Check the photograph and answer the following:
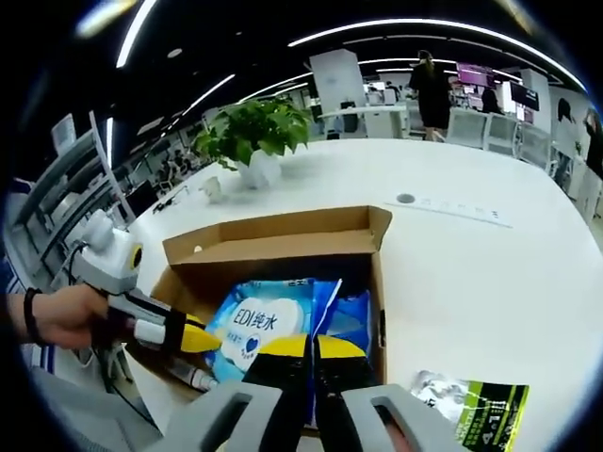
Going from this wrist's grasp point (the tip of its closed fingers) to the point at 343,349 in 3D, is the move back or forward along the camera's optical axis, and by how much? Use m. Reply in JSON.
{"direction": "back", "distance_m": 0.040}

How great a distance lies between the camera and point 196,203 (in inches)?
28.69

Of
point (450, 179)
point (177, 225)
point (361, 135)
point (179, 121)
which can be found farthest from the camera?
point (179, 121)

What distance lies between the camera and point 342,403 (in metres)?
0.049

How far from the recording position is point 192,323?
188mm

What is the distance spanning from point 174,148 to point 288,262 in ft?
21.536

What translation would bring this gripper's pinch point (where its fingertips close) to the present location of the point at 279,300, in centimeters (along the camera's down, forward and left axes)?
(-0.4, 3.8, 3.8)

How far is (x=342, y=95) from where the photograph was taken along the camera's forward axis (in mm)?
4148

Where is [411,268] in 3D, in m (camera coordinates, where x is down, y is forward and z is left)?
(0.038, 0.253, -0.141)

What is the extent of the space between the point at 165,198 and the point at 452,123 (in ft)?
7.925

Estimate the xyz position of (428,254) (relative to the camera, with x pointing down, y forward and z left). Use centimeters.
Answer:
(1.9, 26.2, -17.7)

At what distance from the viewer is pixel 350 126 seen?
3.874 metres

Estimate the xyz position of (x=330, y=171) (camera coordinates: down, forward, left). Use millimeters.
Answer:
(-220, 597, -62)

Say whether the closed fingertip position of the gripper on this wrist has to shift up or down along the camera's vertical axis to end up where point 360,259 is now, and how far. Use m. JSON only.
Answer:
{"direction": "up", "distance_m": 0.039}

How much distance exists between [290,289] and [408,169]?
0.521m

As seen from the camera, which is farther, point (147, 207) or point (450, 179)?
point (147, 207)

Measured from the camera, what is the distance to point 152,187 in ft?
6.313

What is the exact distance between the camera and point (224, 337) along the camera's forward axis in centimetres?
18.1

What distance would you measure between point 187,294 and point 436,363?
1.146ft

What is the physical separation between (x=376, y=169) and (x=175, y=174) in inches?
221.33

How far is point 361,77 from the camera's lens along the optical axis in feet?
12.797

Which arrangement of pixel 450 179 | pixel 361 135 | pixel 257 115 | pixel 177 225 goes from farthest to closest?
pixel 361 135
pixel 177 225
pixel 257 115
pixel 450 179

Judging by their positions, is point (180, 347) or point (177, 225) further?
point (177, 225)

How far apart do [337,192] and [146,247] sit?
70.3cm

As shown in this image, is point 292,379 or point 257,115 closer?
point 292,379

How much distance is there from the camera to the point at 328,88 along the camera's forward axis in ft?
13.561

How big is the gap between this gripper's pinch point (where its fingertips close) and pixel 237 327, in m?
0.103
